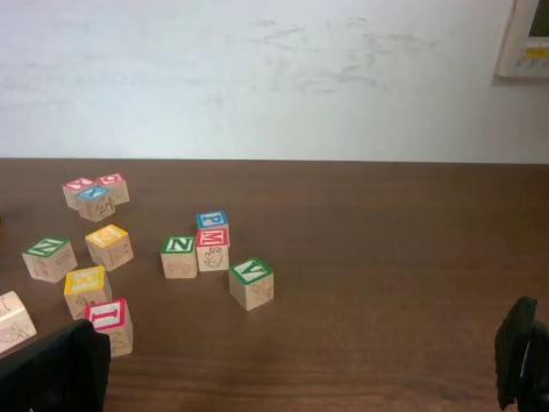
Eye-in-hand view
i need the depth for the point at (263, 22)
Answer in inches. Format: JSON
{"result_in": 20.8}
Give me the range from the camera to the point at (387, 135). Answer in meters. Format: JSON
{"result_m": 0.608}
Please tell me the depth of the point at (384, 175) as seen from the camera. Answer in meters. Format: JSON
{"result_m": 0.584}
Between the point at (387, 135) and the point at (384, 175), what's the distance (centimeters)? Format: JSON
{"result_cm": 7.2}
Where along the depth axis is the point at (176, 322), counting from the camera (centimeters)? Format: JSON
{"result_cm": 32.1}
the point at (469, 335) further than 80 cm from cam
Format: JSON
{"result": false}
